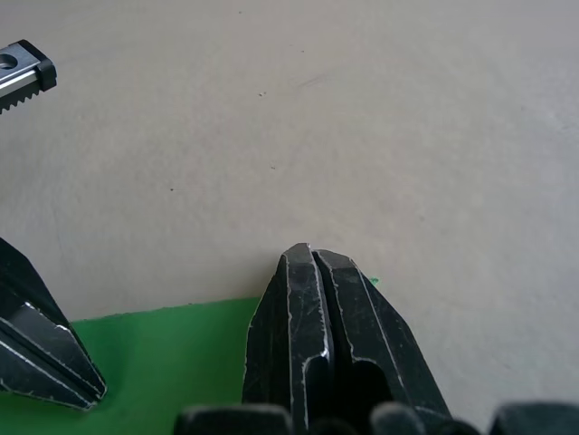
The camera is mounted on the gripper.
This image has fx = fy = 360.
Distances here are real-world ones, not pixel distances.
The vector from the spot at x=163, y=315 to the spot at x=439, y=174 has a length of 9.8 centimetres.
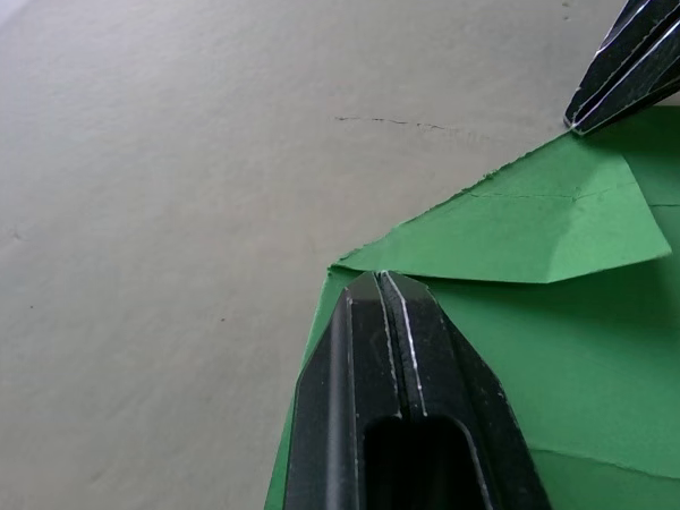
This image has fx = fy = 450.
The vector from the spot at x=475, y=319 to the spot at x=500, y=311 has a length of 0.6 centimetres.
